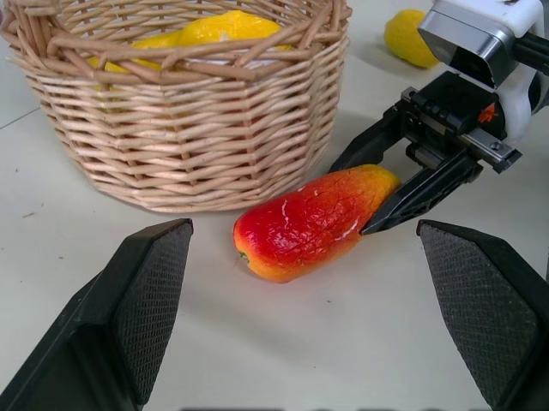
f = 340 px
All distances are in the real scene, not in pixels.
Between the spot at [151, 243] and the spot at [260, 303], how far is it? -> 12.4 centimeters
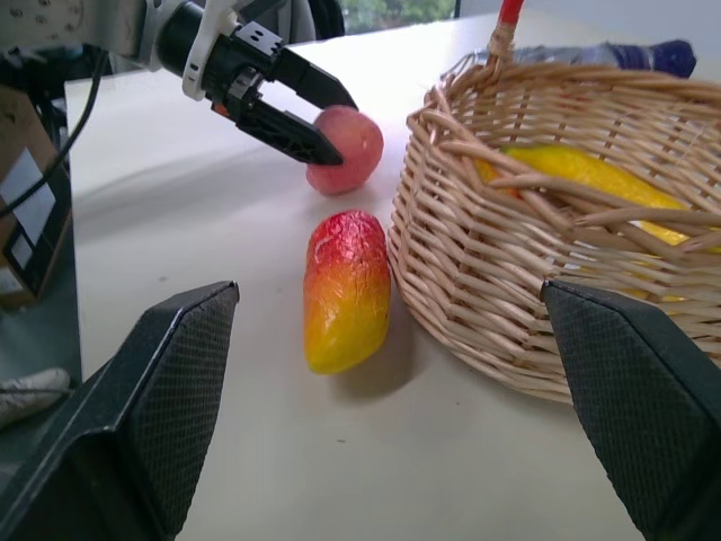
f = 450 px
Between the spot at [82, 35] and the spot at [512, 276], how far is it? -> 30.6 centimeters
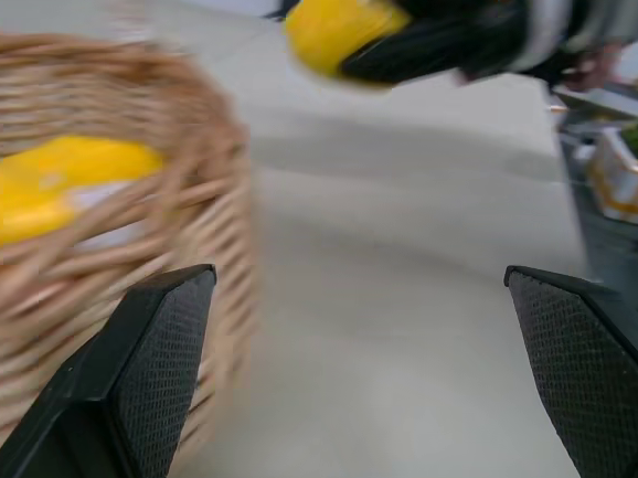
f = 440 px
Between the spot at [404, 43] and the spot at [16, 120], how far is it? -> 19.4 centimeters
